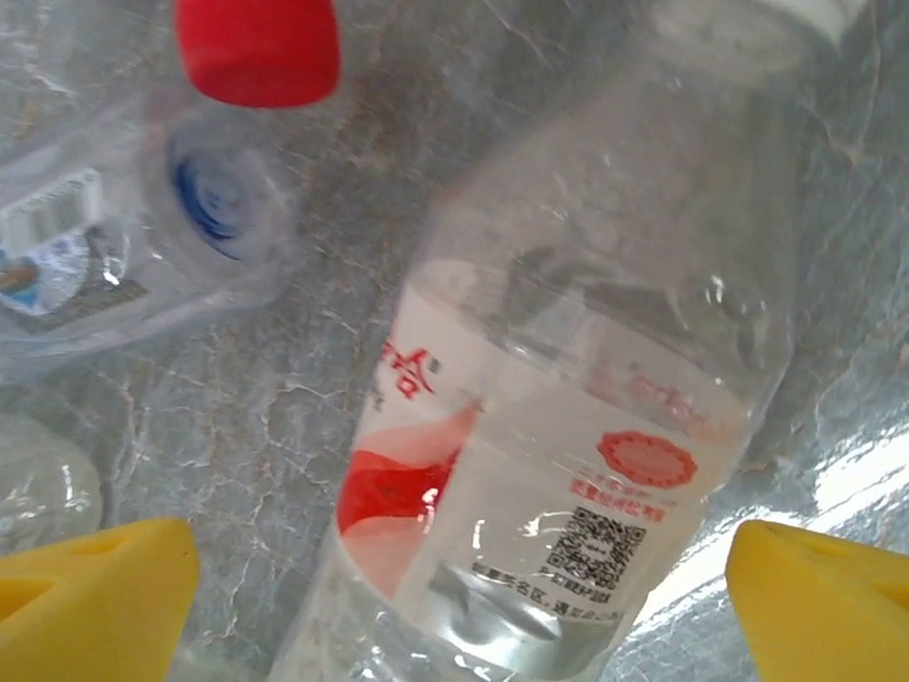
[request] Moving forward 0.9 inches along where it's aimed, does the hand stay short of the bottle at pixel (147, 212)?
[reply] Yes.
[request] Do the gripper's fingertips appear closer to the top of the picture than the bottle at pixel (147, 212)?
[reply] No.
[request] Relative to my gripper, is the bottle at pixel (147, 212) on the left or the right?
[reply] left
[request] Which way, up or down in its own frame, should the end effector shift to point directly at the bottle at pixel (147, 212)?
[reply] Up.
